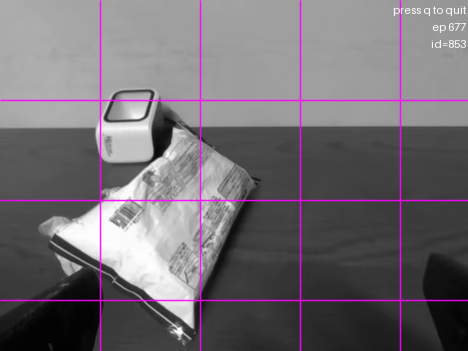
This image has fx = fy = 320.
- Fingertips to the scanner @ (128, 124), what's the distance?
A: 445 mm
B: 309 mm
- A
